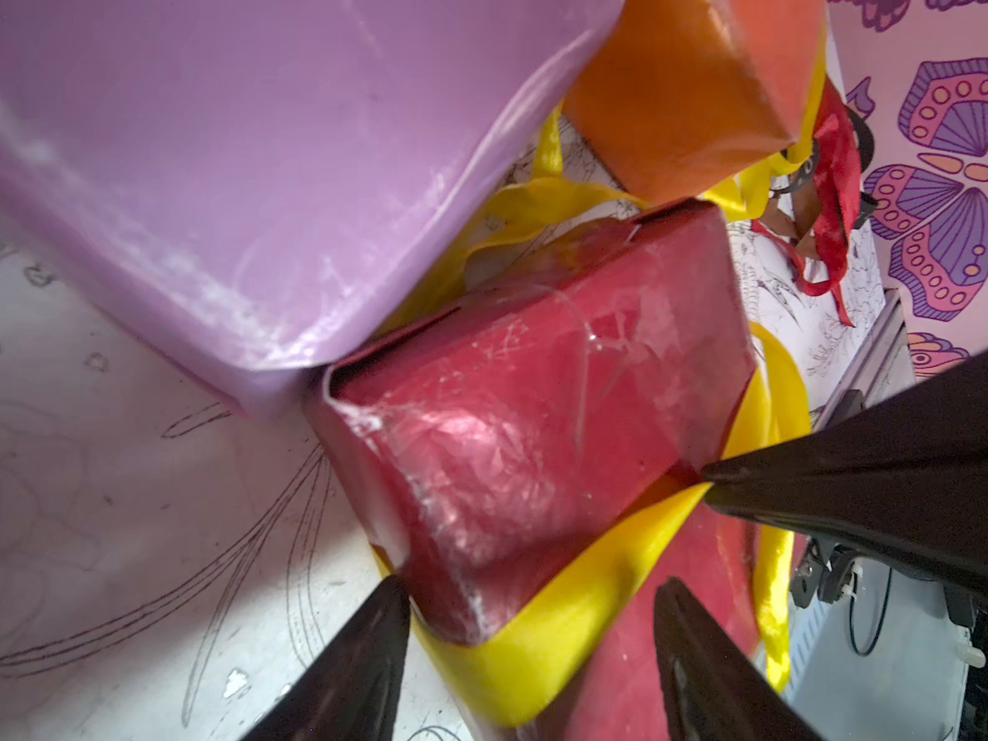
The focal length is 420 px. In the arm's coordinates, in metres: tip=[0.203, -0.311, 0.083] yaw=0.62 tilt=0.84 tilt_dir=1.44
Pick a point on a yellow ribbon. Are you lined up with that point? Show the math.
Yellow ribbon: pixel (508, 676)
Spot straight below the gripper: (535, 600)
Error right in the image ≈ -0.011 m
Error up in the image ≈ -0.009 m
Image right, in the arm's axes = (cos(yaw), sin(yaw)) = (cos(0.62), sin(0.62)) = (0.814, 0.581)
Image up, in the arm's axes = (-sin(yaw), cos(yaw)) = (-0.581, 0.814)
Move = error right × image right + error up × image up = -0.011 × (0.814, 0.581) + (-0.009) × (-0.581, 0.814) = (-0.004, -0.014) m
New position = tip + move = (0.203, -0.311) + (-0.004, -0.014) = (0.199, -0.325) m
Length of the move = √((-0.004)² + (-0.014)²) = 0.015 m
Lined up (within 0.02 m)? 0.015 < 0.02, so yes
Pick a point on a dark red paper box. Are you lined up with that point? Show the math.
Dark red paper box: pixel (545, 406)
Spot straight below the gripper: (535, 600)
Error right in the image ≈ -0.004 m
Error up in the image ≈ 0.041 m
Image right, in the arm's axes = (cos(yaw), sin(yaw)) = (cos(0.62), sin(0.62)) = (0.814, 0.581)
Image up, in the arm's axes = (-sin(yaw), cos(yaw)) = (-0.581, 0.814)
Move = error right × image right + error up × image up = -0.004 × (0.814, 0.581) + 0.041 × (-0.581, 0.814) = (-0.027, 0.031) m
New position = tip + move = (0.203, -0.311) + (-0.027, 0.031) = (0.176, -0.280) m
Length of the move = √((-0.027)² + 0.031²) = 0.041 m
Lined up (within 0.02 m)? 0.041 ≥ 0.02, so no
